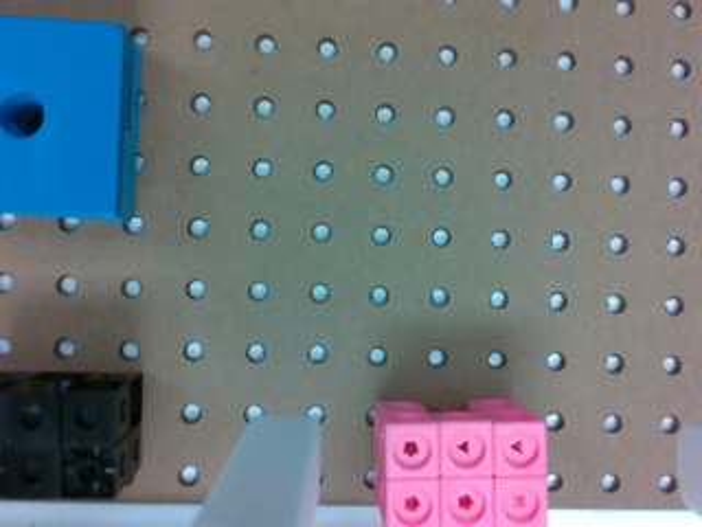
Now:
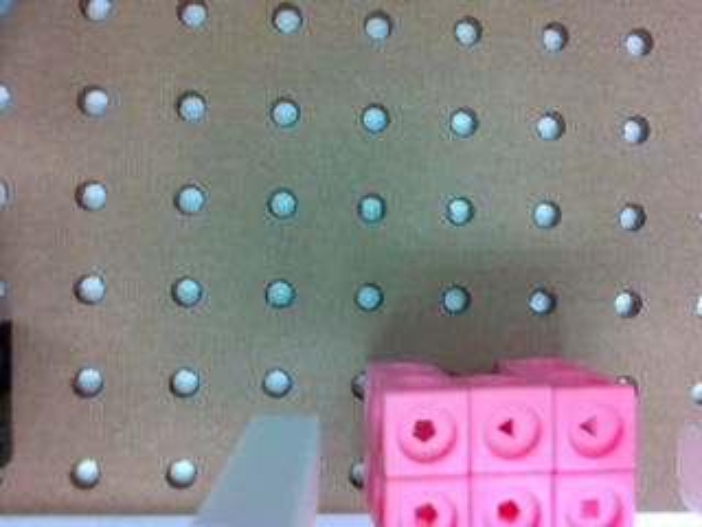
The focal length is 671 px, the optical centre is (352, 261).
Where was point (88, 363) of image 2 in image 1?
[192, 400]
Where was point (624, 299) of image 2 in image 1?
[554, 358]
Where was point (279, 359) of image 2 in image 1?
[317, 398]
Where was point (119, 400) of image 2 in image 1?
[211, 424]
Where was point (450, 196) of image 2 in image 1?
[433, 287]
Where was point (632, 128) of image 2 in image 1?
[558, 239]
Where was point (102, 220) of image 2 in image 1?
[202, 305]
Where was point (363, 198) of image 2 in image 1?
[373, 289]
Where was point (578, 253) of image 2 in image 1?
[520, 326]
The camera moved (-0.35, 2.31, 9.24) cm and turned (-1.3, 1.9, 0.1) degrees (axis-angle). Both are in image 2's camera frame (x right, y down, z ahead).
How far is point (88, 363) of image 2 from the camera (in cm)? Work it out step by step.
In image 1: (192, 400)
Lens distortion: small
With the camera's turn undone = (192, 400) rotated by (1.3, -1.9, -0.1) degrees = (169, 386)
Parallax in x = 169 − 88 = 81 px
Pixels from centre = 169 − 352 = -183 px
Depth = (focal length × move right − pixels from centre × move ahead) ÷ parallax = (671 × (-0.35) − (-183) × 9.24) ÷ 81 = (-234.85 − (-1690.92)) ÷ 81 = 1456.07 ÷ 81 = 18.0 cm
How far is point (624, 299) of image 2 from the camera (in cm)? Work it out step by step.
In image 1: (554, 358)
Lens distortion: small
With the camera's turn undone = (554, 358) rotated by (1.3, -1.9, -0.1) degrees = (530, 341)
Parallax in x = 530 − 624 = -94 px
Pixels from centre = 530 − 352 = 178 px
Depth = (focal length × move right − pixels from centre × move ahead) ÷ parallax = (671 × (-0.35) − 178 × 9.24) ÷ (-94) = (-234.85 − 1644.72) ÷ (-94) = -1879.57 ÷ (-94) = 20.0 cm
